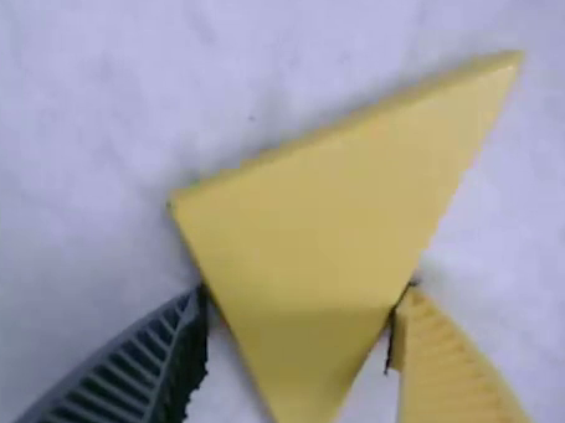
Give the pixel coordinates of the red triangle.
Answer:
I can't see the red triangle here.
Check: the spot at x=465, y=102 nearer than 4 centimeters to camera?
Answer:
nope
